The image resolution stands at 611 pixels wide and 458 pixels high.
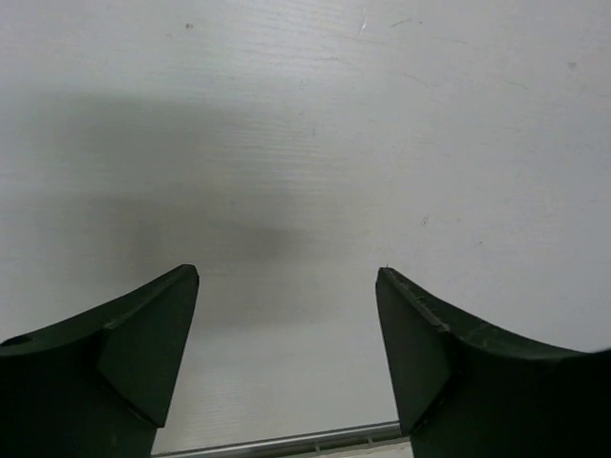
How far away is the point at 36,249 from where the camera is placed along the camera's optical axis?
189 millimetres

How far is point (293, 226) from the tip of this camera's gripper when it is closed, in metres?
0.072

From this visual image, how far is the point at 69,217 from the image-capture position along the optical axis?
18.5 cm

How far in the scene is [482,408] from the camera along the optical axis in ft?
0.208

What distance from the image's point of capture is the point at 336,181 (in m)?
0.211

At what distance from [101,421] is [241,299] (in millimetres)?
154

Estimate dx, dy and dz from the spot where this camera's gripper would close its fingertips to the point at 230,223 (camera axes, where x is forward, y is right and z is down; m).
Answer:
(0.058, -0.032, -0.022)

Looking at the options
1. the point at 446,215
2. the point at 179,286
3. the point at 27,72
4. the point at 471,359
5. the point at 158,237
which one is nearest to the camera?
the point at 471,359

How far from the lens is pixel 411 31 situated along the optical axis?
0.596ft

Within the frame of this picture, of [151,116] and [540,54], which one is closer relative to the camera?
[151,116]

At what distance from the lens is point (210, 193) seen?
197 mm

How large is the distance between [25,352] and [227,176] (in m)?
0.140

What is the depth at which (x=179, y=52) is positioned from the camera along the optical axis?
0.532 ft

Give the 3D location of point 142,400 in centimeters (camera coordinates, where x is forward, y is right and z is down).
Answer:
(10.1, -4.2, 4.5)

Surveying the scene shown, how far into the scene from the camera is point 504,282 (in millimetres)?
286

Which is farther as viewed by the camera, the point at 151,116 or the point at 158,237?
the point at 158,237

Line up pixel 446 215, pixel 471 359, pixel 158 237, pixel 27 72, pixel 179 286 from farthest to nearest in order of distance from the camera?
1. pixel 446 215
2. pixel 158 237
3. pixel 27 72
4. pixel 179 286
5. pixel 471 359

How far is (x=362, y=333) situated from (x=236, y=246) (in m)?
0.121

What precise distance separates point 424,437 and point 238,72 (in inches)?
6.26

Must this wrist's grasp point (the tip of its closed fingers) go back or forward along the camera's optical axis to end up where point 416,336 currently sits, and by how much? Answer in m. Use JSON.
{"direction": "back", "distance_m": 0.051}

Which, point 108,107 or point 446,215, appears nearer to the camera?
point 108,107

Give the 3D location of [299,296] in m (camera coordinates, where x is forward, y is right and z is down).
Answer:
(0.244, 0.001, 0.041)

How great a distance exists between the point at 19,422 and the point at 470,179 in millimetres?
238

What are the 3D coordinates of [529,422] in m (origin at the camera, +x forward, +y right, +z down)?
(0.056, 0.035, 0.029)

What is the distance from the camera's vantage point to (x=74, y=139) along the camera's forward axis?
16.9cm

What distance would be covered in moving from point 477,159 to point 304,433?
0.839 ft

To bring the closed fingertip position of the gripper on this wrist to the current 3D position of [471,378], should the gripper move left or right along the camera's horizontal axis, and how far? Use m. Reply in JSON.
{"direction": "right", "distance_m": 0.037}
